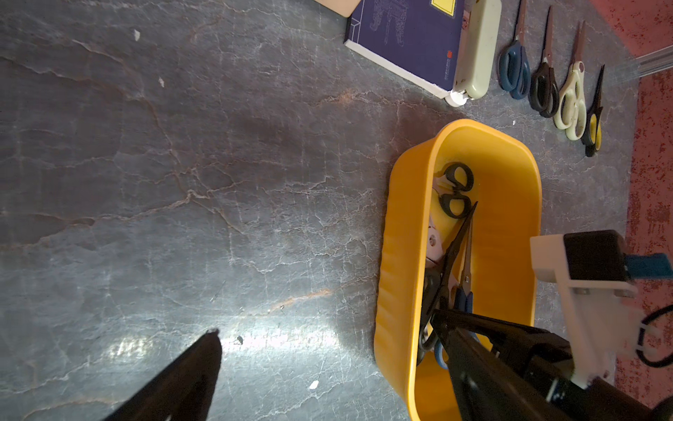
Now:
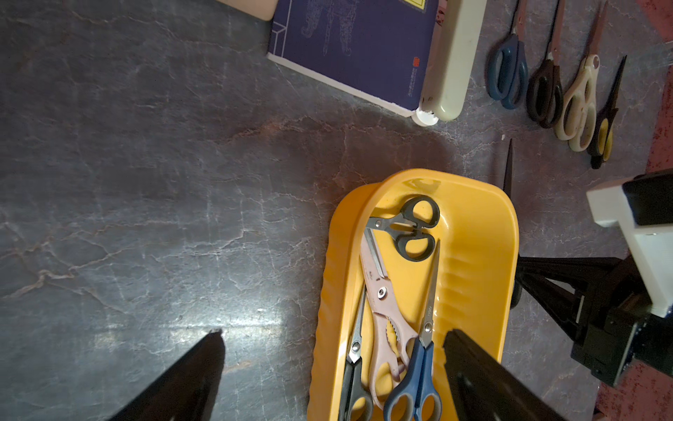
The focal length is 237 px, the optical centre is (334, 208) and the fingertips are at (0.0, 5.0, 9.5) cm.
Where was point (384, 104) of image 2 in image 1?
[426, 85]
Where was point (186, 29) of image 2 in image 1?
[292, 20]
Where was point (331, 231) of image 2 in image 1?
[390, 183]
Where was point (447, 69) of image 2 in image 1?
[476, 57]
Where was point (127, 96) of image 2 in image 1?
[253, 64]
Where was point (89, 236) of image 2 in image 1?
[222, 167]
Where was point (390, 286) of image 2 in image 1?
[437, 235]
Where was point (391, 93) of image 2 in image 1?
[432, 75]
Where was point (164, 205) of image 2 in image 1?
[273, 149]
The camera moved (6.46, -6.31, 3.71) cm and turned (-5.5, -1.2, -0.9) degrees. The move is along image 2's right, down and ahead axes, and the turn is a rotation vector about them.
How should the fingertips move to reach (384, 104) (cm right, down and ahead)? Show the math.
Match in image 1: (426, 85)
Lens distortion: small
Corrected for the turn = (426, 85) rotated by (5.5, 1.2, 0.9) degrees = (439, 55)
Disparity in x = 439 − 384 = 55 px
Pixels from centre = 439 − 334 = 105 px
Depth = (focal length × move right − pixels from centre × move ahead) / disparity = (237 × 6.46 − 105 × 3.71) / 55 = (1531.02 − 389.55) / 55 = 1141.47 / 55 = 20.8 cm
Right of the camera ≈ 4.4 cm
Down from the camera ≈ -8.6 cm
Offset = (right, down, depth) − fingertips = (4.4, -8.6, 20.8) − (0.0, 5.0, 9.5) = (4.4, -13.6, 11.3) cm
Between the fingers? no
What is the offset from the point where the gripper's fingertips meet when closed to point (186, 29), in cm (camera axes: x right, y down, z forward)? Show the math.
Match in image 1: (292, 20)
Lens distortion: small
Corrected for the turn = (292, 20) rotated by (5.5, 1.2, 0.9) degrees = (297, -20)
Disparity in x = 297 − 186 = 111 px
Pixels from centre = 297 − 334 = -37 px
Depth = (focal length × move right − pixels from centre × move ahead) / disparity = (237 × 6.46 − (-37) × 3.71) / 111 = (1531.02 − (-137.27)) / 111 = 1668.29 / 111 = 15.0 cm
Right of the camera ≈ -9.4 cm
Down from the camera ≈ -10.7 cm
Offset = (right, down, depth) − fingertips = (-9.4, -10.7, 15.0) − (0.0, 5.0, 9.5) = (-9.4, -15.7, 5.5) cm
Between the fingers? no
